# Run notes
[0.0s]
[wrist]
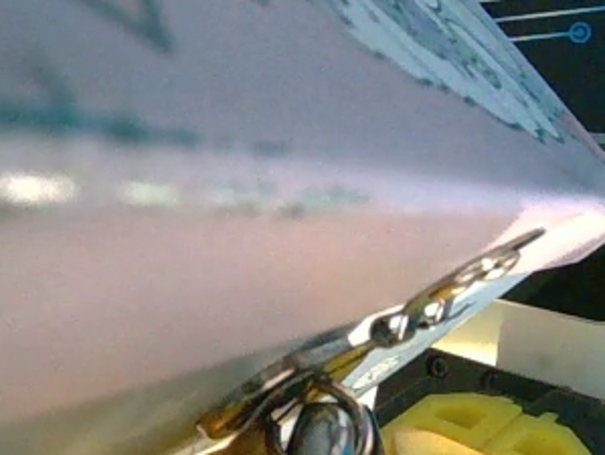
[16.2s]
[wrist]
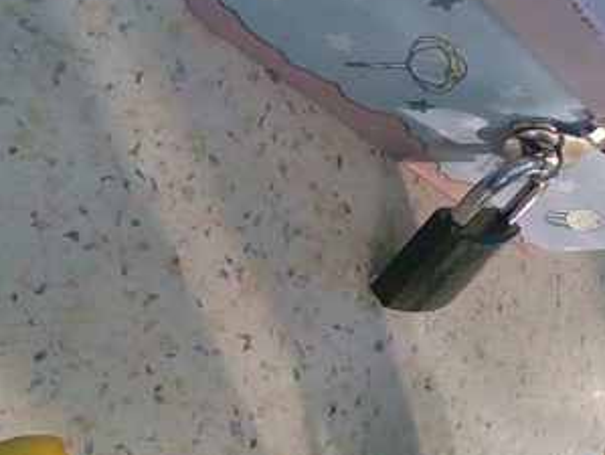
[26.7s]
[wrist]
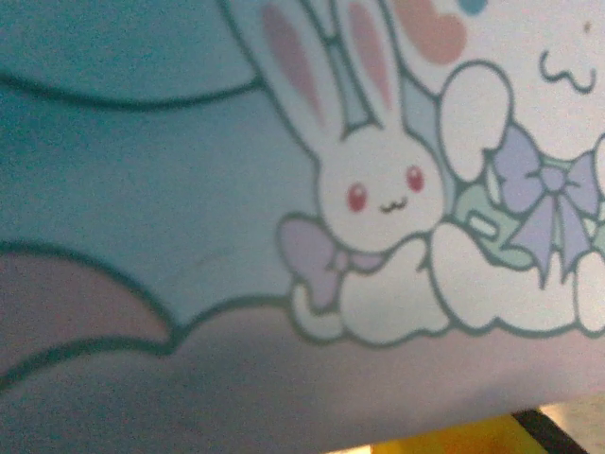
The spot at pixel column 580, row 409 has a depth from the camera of 21.9cm.
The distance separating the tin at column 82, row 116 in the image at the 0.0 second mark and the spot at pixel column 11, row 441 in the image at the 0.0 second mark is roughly 2.8cm.
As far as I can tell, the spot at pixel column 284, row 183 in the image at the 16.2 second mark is 18.2cm from the camera.
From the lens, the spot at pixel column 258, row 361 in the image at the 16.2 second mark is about 17.2cm away.
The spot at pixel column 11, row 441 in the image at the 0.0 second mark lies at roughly 5.9cm from the camera.
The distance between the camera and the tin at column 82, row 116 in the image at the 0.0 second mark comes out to 4.4cm.
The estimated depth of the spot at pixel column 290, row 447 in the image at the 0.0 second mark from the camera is 7.4cm.
